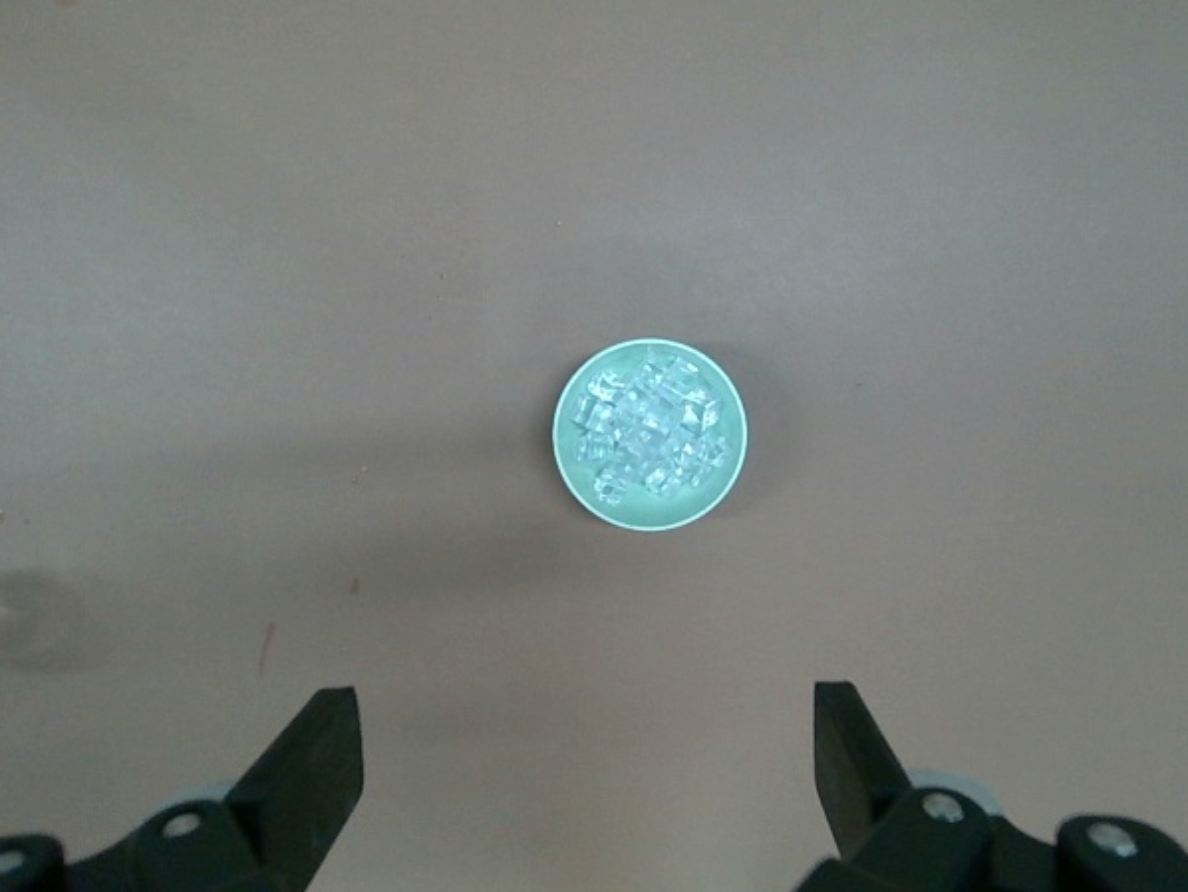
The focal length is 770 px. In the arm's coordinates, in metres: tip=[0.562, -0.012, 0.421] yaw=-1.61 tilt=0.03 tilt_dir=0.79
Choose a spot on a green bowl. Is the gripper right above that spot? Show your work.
Green bowl: at (652, 434)
Spot straight below the gripper: (629, 447)
Error right in the image: about 0.017 m
Error up in the image: about 0.010 m
Image right, in the arm's axes = (cos(yaw), sin(yaw)) = (cos(-1.61), sin(-1.61)) = (-0.039, -0.999)
Image up, in the arm's axes = (-sin(yaw), cos(yaw)) = (0.999, -0.039)
Move = error right * image right + error up * image up = 0.017 * (-0.039, -0.999) + 0.010 * (0.999, -0.039) = (0.009, -0.017) m
Target = tip + move = (0.562, -0.012) + (0.009, -0.017) = (0.571, -0.029) m
Distance to move = sqrt(0.009^2 + (-0.017)^2) = 0.019 m
Lined up (within 0.02 m)? 0.019 < 0.02, so yes
